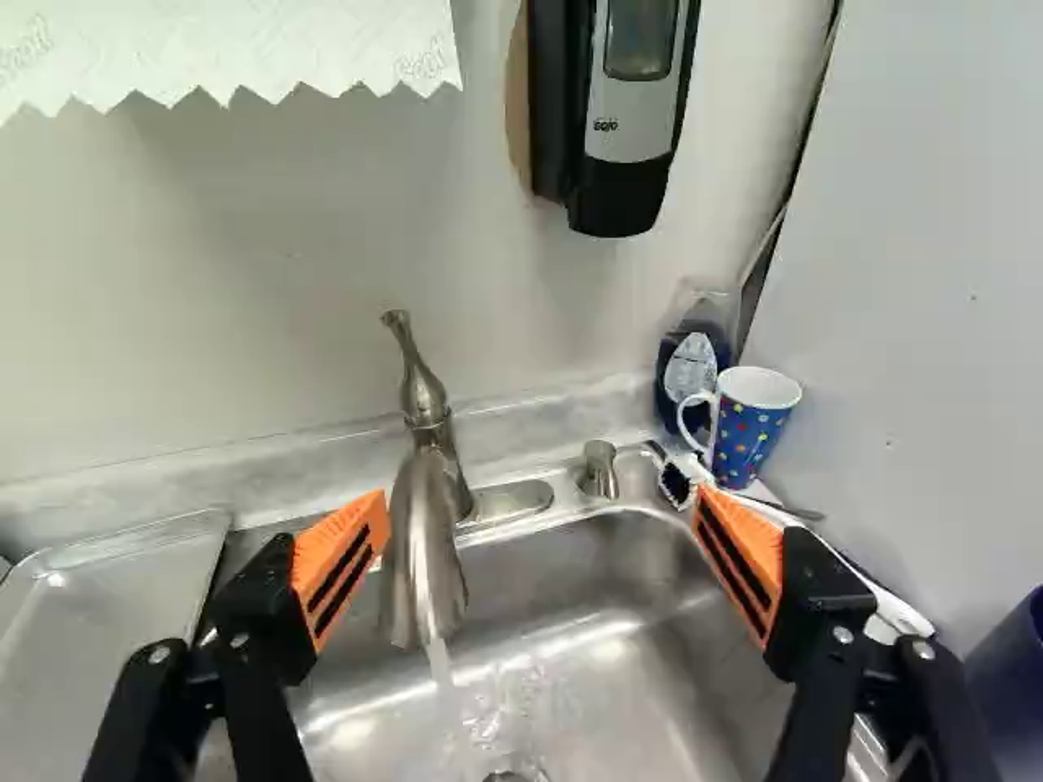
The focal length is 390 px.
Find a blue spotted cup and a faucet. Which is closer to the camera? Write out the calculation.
Blue spotted cup: at (755, 399), depth ≈ 44.9 cm
Faucet: at (421, 577), depth ≈ 22.1 cm
Comparison: 22.1 < 44.9
Closer: faucet
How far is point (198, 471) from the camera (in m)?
0.444
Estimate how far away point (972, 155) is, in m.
0.268
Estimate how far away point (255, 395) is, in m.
0.438
